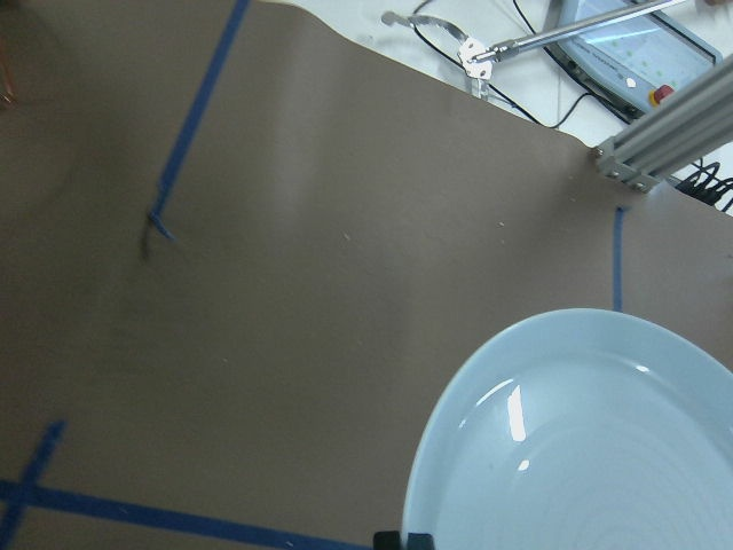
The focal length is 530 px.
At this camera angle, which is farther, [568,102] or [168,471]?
[568,102]

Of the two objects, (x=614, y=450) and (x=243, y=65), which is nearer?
(x=614, y=450)

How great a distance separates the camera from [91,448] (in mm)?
296

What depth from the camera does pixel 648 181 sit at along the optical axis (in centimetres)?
53.4

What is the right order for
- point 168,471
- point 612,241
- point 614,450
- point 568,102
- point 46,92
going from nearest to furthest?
point 614,450
point 168,471
point 46,92
point 612,241
point 568,102

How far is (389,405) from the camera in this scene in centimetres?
37.2

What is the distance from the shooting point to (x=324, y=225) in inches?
15.71

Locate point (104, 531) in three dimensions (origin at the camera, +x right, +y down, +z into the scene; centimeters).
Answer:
(-14.1, 13.6, 28.6)

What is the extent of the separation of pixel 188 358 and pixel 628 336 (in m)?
0.247

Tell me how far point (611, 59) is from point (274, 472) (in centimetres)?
71.9

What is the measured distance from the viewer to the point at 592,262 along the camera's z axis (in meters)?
0.492

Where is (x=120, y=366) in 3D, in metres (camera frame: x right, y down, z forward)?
(-0.146, 0.052, 0.316)

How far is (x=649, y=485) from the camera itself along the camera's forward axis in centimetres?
20.8

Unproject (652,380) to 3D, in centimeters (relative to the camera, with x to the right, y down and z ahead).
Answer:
(12.0, 4.3, 22.4)

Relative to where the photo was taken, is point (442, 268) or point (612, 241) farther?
point (612, 241)

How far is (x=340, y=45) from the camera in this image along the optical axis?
46.4 centimetres

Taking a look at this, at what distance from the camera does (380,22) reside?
0.640m

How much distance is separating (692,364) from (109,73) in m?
0.395

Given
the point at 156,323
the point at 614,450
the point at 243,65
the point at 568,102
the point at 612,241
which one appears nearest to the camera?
the point at 614,450

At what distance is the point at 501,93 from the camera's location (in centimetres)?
68.3

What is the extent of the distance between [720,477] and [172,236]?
325mm

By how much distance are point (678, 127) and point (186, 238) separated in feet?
1.386

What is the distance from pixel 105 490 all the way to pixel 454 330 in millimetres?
254
